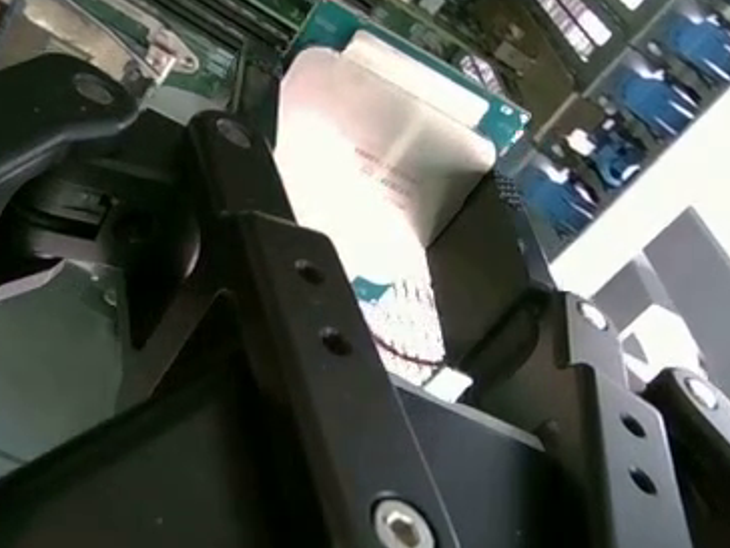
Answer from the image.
Please determine whether the surface at [75, 97] is closer to the camera than the surface at [59, 470]. (yes/no)

no

What is the depth value of the surface at [510, 526]?

~8.4 centimeters

At what distance from the camera does the surface at [594, 298] appear?

~44.0 centimeters

